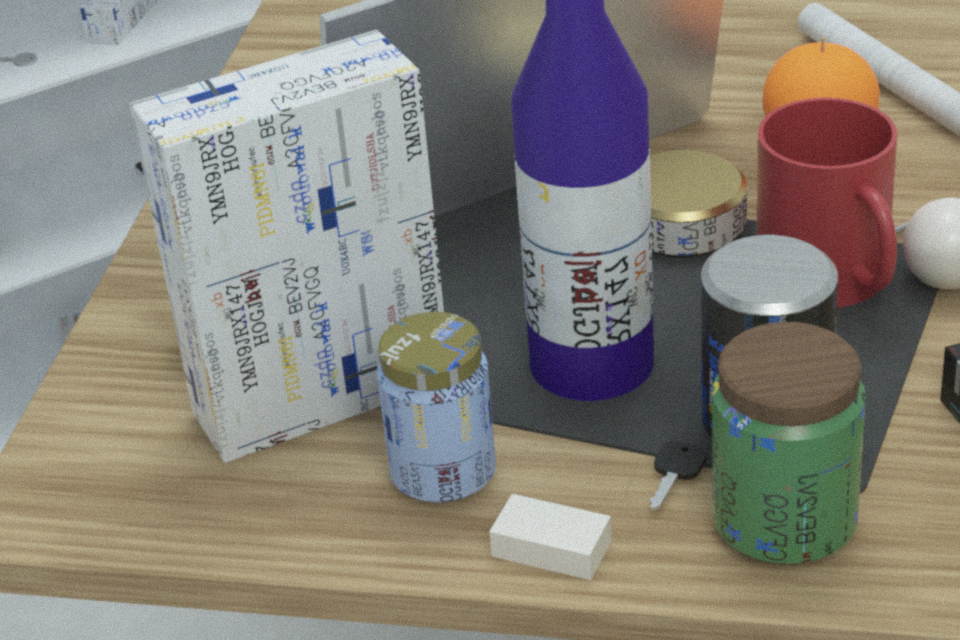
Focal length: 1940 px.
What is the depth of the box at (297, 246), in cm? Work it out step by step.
True span ≈ 15.5 cm
Opposite edges: (164, 274), (433, 219)
Span in the image = √((433 - 164)² + (274 - 219)²) = 275 px
Depth = focal length · true span / span in the image = 1940 · 15.5 / 275 = 109.3 cm
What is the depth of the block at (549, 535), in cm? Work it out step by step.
True span ≈ 6.1 cm
Opposite edges: (495, 522), (606, 549)
Span in the image = √((606 - 495)² + (549 - 522)²) = 114 px
Depth = focal length · true span / span in the image = 1940 · 6.1 / 114 = 103.8 cm
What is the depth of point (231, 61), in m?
1.54
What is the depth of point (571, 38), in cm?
103.4
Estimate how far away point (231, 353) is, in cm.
109.3
